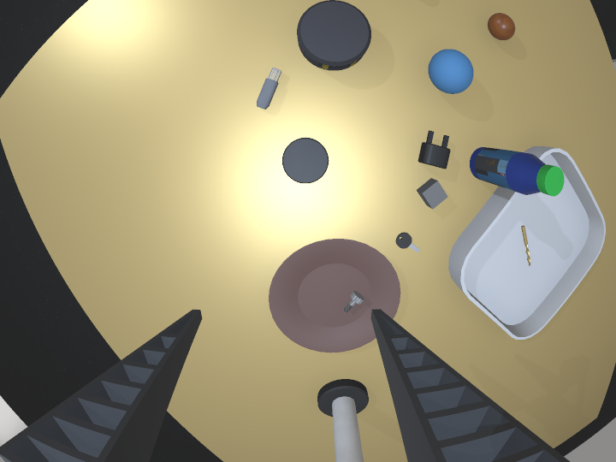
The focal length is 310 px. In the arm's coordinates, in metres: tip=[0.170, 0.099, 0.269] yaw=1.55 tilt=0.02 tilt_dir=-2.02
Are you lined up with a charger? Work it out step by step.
Charger: pixel (435, 152)
Where the gripper would land: (300, 197)
Gap right in the image ≈ 0.164 m
Gap up in the image ≈ 0.062 m
Image right, in the arm's axes = (cos(yaw), sin(yaw)) = (cos(1.55), sin(1.55)) = (0.021, 1.000)
Image up, in the arm's axes = (-sin(yaw), cos(yaw)) = (-1.000, 0.021)
Move = gap right × image right + gap up × image up = 0.164 × (0.021, 1.000) + 0.062 × (-1.000, 0.021) = (-0.059, 0.165) m
Target = tip + move = (0.170, 0.099) + (-0.059, 0.165) = (0.111, 0.264) m
Distance to move = √((-0.059)² + 0.165²) = 0.175 m
Lined up (within 0.02 m)? 0.175 ≥ 0.02, so no
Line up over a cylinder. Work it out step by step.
Cylinder: pixel (305, 160)
Where the gripper would land: (300, 197)
Gap right in the image ≈ 0.007 m
Gap up in the image ≈ 0.050 m
Image right, in the arm's axes = (cos(yaw), sin(yaw)) = (cos(1.55), sin(1.55)) = (0.021, 1.000)
Image up, in the arm's axes = (-sin(yaw), cos(yaw)) = (-1.000, 0.021)
Move = gap right × image right + gap up × image up = 0.007 × (0.021, 1.000) + 0.050 × (-1.000, 0.021) = (-0.050, 0.008) m
Target = tip + move = (0.170, 0.099) + (-0.050, 0.008) = (0.120, 0.107) m
Distance to move = √((-0.050)² + 0.008²) = 0.051 m
Already lined up (within 0.02 m)? 0.051 ≥ 0.02, so no
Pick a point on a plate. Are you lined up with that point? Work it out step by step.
Plate: pixel (328, 289)
Where the gripper would land: (300, 197)
Gap right in the image ≈ 0.036 m
Gap up in the image ≈ -0.128 m
Image right, in the arm's axes = (cos(yaw), sin(yaw)) = (cos(1.55), sin(1.55)) = (0.021, 1.000)
Image up, in the arm's axes = (-sin(yaw), cos(yaw)) = (-1.000, 0.021)
Move = gap right × image right + gap up × image up = 0.036 × (0.021, 1.000) + (-0.128) × (-1.000, 0.021) = (0.129, 0.033) m
Target = tip + move = (0.170, 0.099) + (0.129, 0.033) = (0.299, 0.132) m
Distance to move = √(0.129² + 0.033²) = 0.133 m
Lined up (within 0.02 m)? 0.133 ≥ 0.02, so no
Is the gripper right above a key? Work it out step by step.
Key: pixel (405, 241)
Where the gripper would land: (300, 197)
Gap right in the image ≈ 0.141 m
Gap up in the image ≈ -0.059 m
Image right, in the arm's axes = (cos(yaw), sin(yaw)) = (cos(1.55), sin(1.55)) = (0.021, 1.000)
Image up, in the arm's axes = (-sin(yaw), cos(yaw)) = (-1.000, 0.021)
Move = gap right × image right + gap up × image up = 0.141 × (0.021, 1.000) + (-0.059) × (-1.000, 0.021) = (0.062, 0.140) m
Target = tip + move = (0.170, 0.099) + (0.062, 0.140) = (0.232, 0.239) m
Distance to move = √(0.062² + 0.140²) = 0.153 m
Lined up (within 0.02 m)? 0.153 ≥ 0.02, so no
